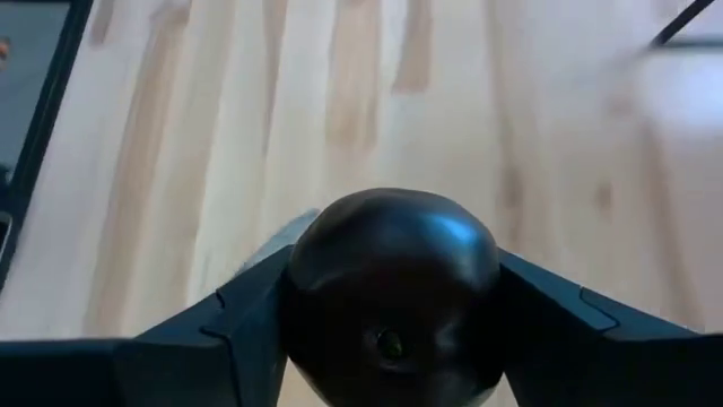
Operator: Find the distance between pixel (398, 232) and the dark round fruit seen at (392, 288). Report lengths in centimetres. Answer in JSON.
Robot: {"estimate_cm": 1.2}
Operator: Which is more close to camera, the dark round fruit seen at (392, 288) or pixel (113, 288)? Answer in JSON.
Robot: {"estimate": "dark round fruit seen at (392, 288)"}
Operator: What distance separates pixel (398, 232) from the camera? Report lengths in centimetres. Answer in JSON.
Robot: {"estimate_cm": 7.9}
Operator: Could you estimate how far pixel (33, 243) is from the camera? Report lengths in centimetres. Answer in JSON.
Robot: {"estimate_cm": 27.9}
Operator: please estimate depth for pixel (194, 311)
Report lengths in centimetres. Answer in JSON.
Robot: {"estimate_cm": 6.8}
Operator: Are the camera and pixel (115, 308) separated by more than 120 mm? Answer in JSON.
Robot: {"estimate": true}
